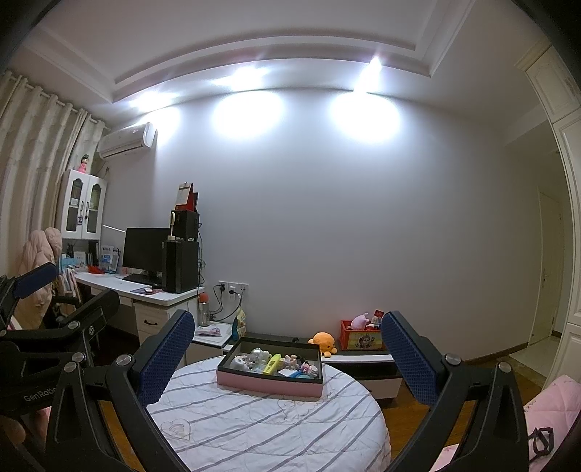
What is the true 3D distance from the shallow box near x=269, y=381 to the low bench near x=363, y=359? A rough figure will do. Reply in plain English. The Euclidean distance from the shallow box near x=269, y=381 to the low bench near x=363, y=359 measures 1.0 m.
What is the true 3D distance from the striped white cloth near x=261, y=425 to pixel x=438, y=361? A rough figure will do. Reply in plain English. The Euclidean distance from the striped white cloth near x=261, y=425 to pixel x=438, y=361 measures 0.4 m.
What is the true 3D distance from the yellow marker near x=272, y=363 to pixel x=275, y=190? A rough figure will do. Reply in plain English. The Euclidean distance from the yellow marker near x=272, y=363 to pixel x=275, y=190 measures 1.3 m.
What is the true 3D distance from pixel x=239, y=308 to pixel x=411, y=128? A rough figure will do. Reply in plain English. The Euclidean distance from pixel x=239, y=308 to pixel x=411, y=128 measures 2.1 m.
